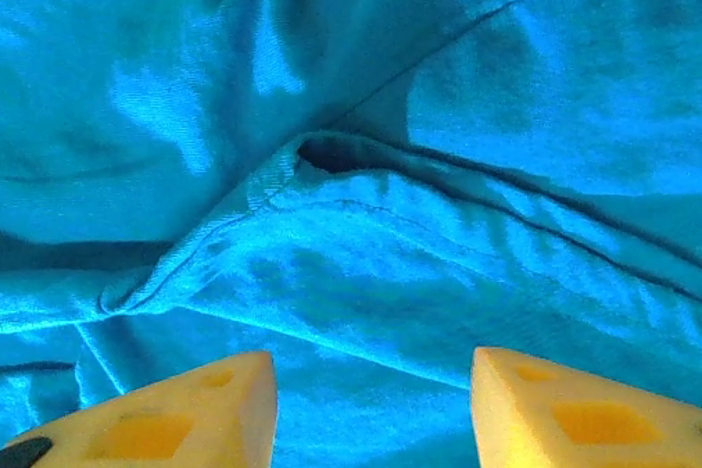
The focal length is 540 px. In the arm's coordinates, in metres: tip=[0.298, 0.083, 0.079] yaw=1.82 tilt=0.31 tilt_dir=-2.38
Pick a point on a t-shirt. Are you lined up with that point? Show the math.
T-shirt: at (378, 254)
Spot straight below the gripper: (402, 269)
Error right in the image ≈ -0.006 m
Error up in the image ≈ 0.005 m
Image right, in the arm's axes = (cos(yaw), sin(yaw)) = (cos(1.82), sin(1.82)) = (-0.247, 0.969)
Image up, in the arm's axes = (-sin(yaw), cos(yaw)) = (-0.969, -0.247)
Move = error right × image right + error up × image up = -0.006 × (-0.247, 0.969) + 0.005 × (-0.969, -0.247) = (-0.003, -0.007) m
Target = tip + move = (0.298, 0.083) + (-0.003, -0.007) = (0.295, 0.076) m
Distance to move = √((-0.003)² + (-0.007)²) = 0.008 m
Lined up (within 0.02 m)? 0.008 < 0.02, so yes
